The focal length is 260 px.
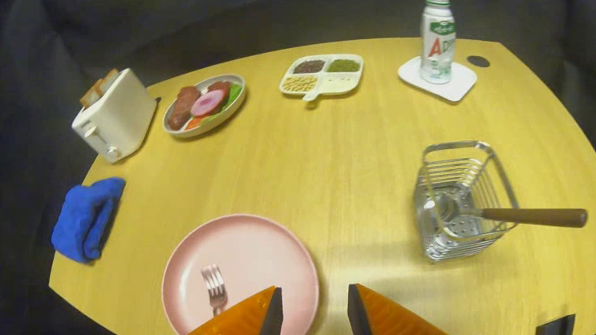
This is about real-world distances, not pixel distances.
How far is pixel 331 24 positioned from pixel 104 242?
77.2cm

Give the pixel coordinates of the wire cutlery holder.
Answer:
(461,200)

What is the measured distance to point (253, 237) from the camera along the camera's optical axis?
0.974 feet

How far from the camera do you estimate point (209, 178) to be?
0.398 meters

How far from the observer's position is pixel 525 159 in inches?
10.64

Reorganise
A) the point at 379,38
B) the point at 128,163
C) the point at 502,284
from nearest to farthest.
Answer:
the point at 502,284 → the point at 128,163 → the point at 379,38

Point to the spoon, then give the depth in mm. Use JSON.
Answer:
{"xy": [503, 214], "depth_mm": 148}

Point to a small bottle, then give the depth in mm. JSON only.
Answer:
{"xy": [437, 38], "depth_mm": 339}

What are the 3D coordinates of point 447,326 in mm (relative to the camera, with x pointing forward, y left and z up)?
(182, -146, -179)

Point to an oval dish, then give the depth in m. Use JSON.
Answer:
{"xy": [204, 104], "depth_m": 0.507}

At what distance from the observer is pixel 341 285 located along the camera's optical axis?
245mm

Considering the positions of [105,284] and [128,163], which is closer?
[105,284]

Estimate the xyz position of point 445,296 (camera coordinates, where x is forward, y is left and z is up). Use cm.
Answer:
(20.4, -14.7, -14.7)

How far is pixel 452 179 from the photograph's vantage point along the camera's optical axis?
26.1 cm

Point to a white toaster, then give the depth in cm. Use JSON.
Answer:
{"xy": [115, 115], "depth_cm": 44.6}

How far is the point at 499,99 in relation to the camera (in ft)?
1.162

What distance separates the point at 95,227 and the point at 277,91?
46.1 cm

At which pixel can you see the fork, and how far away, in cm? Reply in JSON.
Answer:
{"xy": [214, 288], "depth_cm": 26.9}

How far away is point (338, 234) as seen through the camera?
0.940 ft

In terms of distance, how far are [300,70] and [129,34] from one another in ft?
2.060

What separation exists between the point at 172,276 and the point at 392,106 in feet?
1.421

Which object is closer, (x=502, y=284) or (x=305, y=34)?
(x=502, y=284)

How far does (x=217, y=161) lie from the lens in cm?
41.8
